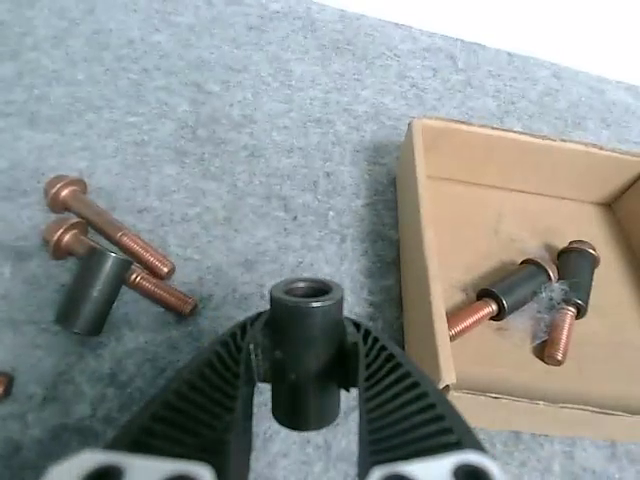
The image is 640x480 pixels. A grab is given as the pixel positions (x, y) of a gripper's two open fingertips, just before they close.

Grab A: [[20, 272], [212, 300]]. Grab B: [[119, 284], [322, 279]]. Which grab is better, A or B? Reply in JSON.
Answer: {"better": "A", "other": "finger_hits_object"}

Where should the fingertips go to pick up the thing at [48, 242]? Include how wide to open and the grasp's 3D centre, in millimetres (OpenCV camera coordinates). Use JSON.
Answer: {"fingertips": [[2, 279], [223, 272]], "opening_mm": 89, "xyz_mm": [-93, 15, 196]}

